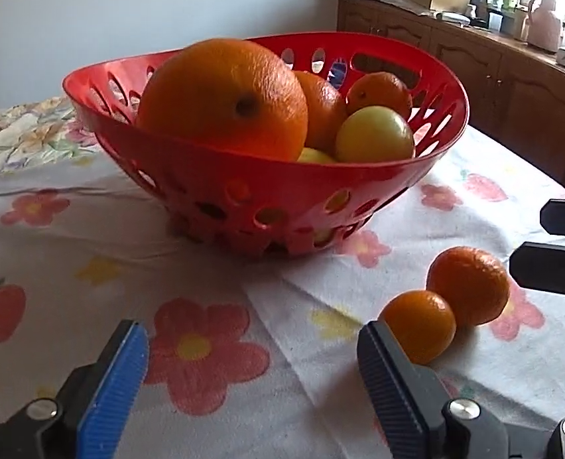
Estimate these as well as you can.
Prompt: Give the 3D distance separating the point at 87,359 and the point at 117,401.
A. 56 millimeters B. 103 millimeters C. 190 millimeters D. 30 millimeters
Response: B.

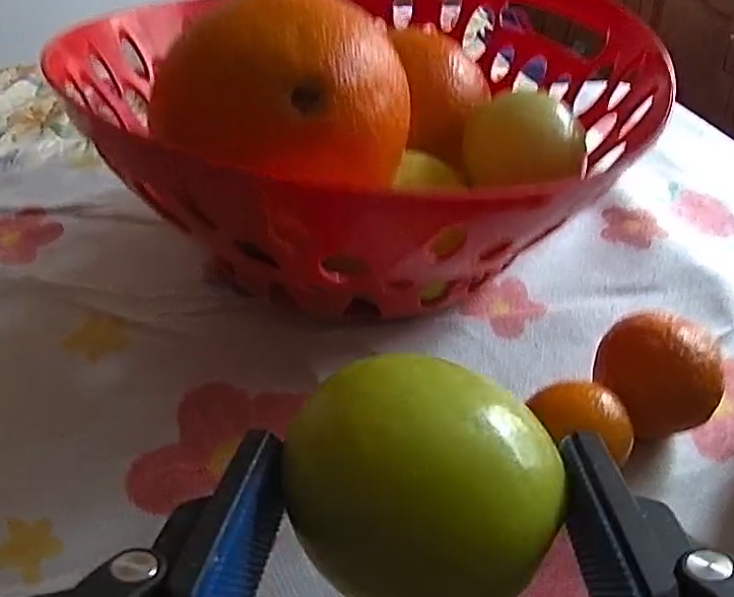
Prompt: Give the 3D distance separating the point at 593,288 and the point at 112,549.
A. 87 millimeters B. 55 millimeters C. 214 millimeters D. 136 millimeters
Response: C.

